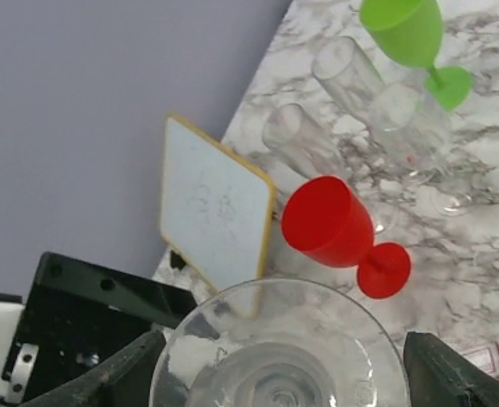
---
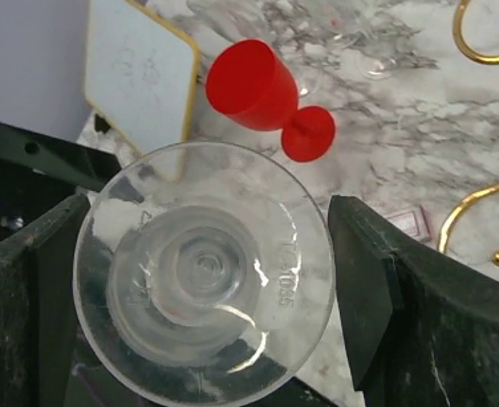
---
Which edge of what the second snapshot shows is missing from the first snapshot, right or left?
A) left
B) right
B
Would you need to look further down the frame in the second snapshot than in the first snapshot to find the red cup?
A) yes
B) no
B
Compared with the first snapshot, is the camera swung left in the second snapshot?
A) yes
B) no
B
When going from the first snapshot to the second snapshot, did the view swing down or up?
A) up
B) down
B
